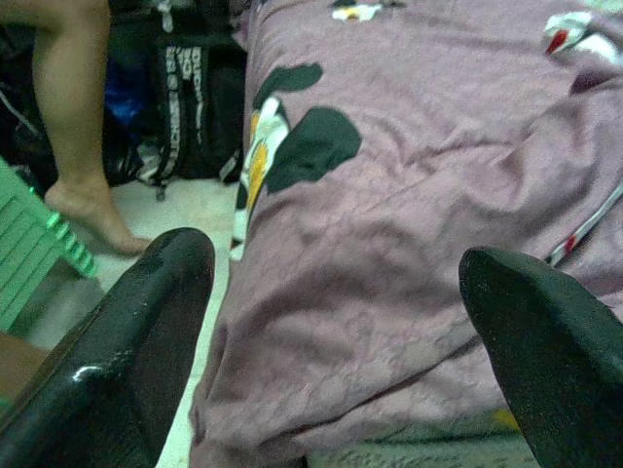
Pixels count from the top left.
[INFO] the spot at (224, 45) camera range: 976 millimetres.
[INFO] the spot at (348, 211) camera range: 238 millimetres.
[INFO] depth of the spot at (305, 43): 563 millimetres.
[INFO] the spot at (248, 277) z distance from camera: 262 millimetres.
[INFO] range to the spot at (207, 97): 998 millimetres.
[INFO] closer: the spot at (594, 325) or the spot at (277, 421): The spot at (594, 325).
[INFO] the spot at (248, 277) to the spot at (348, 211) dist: 80 millimetres.
